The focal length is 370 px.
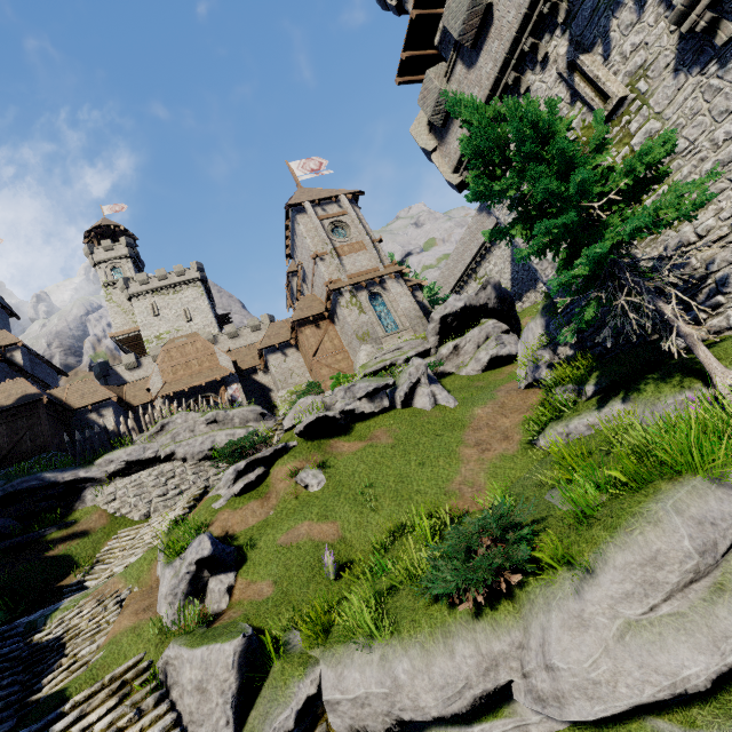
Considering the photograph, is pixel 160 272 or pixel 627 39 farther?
pixel 160 272

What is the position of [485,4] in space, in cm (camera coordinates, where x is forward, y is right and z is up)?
(1243, 406, 1229)

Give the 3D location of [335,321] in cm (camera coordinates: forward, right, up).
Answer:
(3078, -255, 370)

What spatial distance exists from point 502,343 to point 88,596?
21.4 m

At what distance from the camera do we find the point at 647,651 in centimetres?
404

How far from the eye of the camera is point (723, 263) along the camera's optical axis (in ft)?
30.3

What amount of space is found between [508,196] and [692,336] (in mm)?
5375

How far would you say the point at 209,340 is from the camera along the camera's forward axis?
4634 centimetres

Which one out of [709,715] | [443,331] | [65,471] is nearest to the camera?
[709,715]

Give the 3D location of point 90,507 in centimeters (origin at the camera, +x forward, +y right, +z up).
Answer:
(1781, -1339, -687)

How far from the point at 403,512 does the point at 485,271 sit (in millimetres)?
30777

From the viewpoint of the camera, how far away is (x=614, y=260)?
847 centimetres

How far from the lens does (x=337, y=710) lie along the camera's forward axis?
592cm

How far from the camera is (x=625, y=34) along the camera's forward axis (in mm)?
9922

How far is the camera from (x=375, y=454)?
14.3 meters

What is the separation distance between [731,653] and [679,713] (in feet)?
3.79

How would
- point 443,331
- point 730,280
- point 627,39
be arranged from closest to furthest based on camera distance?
1. point 730,280
2. point 627,39
3. point 443,331

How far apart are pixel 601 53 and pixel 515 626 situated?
47.7ft

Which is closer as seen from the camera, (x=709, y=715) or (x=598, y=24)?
(x=709, y=715)

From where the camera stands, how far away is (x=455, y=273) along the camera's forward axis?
131ft

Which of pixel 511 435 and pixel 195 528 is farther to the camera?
pixel 511 435

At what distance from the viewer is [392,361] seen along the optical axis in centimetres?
2464

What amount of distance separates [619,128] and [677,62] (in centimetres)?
175
